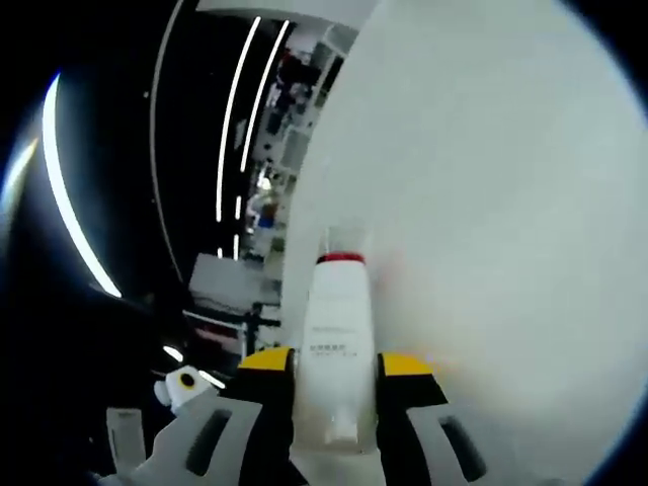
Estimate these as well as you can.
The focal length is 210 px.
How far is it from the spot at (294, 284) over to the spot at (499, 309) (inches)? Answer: Roughly 21 inches.
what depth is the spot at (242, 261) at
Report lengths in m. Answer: About 4.12 meters from the camera.
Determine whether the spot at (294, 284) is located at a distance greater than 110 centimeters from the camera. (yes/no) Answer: No.
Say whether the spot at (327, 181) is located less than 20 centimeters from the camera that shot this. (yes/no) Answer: No.
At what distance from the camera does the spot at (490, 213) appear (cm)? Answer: 9 centimeters from the camera.
